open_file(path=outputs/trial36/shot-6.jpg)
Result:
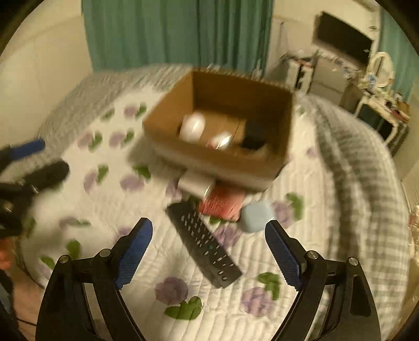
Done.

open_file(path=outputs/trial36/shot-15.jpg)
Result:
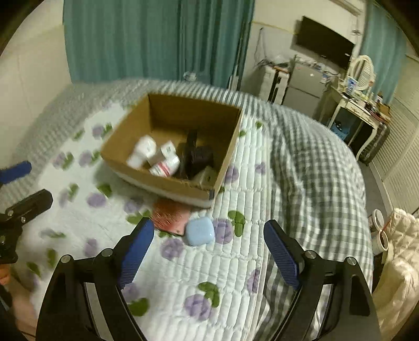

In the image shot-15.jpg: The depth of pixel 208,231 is 26cm.
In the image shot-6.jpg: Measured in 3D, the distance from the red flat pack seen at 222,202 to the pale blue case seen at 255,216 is 6cm.
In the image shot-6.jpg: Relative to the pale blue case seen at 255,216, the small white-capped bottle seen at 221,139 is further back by 6cm.
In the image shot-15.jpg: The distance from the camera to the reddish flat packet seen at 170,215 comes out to 29cm.
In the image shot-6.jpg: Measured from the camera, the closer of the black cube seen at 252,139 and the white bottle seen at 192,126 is the black cube.
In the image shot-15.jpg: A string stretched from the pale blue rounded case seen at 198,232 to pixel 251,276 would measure 12cm.
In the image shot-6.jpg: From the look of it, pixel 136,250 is 8cm from the camera.
